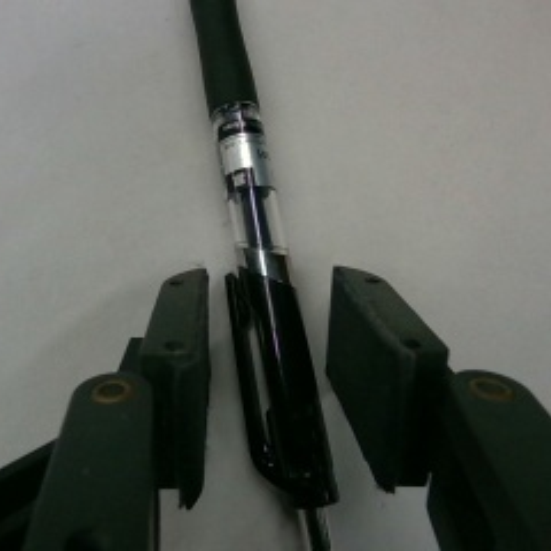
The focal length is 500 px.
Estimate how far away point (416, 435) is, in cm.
7.0
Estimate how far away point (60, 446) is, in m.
0.056
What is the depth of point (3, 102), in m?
0.125
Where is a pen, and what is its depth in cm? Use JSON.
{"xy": [288, 437], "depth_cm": 8.6}
